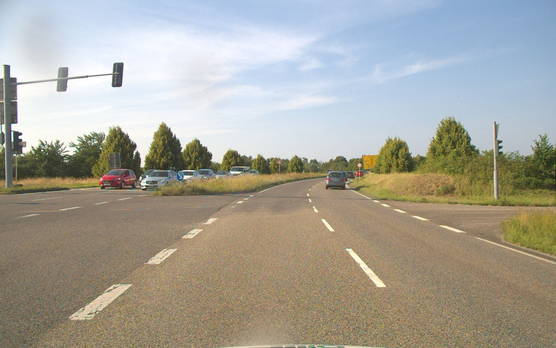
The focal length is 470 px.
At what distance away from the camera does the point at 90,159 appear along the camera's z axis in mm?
75605

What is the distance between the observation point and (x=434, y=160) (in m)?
37.8

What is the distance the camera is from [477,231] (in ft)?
42.7

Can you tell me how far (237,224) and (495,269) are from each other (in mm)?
7574

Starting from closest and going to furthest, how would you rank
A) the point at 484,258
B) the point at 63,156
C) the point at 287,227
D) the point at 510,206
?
the point at 484,258 < the point at 287,227 < the point at 510,206 < the point at 63,156

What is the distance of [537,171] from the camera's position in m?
29.9

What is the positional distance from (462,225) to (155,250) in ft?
31.9

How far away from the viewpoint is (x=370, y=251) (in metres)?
9.29

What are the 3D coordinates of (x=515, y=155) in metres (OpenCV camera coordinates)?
(15.94, -1.00, 32.04)

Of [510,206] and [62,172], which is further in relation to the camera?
[62,172]

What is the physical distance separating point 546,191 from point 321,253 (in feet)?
80.4

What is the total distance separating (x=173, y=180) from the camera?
28505 millimetres

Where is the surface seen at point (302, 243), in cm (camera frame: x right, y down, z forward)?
(42, 148, 1005)

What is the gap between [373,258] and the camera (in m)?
8.32

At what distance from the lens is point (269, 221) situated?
14.4 m

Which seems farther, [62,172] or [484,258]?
[62,172]

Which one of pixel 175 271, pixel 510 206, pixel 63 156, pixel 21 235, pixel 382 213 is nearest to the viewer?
pixel 175 271

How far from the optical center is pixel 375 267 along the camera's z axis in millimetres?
7650

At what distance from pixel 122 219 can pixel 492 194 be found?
71.0ft

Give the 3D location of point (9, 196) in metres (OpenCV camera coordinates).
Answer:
(-14.92, 1.31, 25.50)

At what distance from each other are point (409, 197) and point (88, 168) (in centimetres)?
6101

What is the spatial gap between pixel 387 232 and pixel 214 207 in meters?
9.10

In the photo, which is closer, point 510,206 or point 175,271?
point 175,271
